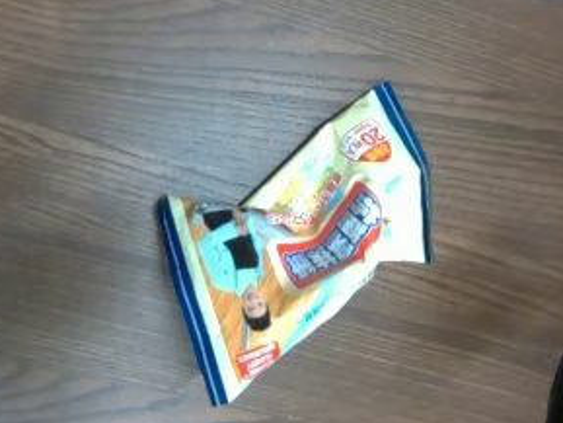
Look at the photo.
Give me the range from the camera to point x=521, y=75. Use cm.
52.3 cm
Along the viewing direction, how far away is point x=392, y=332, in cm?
50.2 cm
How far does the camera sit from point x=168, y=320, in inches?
17.8 in
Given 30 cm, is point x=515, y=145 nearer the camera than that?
no
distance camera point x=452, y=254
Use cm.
51.3 cm
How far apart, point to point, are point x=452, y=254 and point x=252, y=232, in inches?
7.0 in
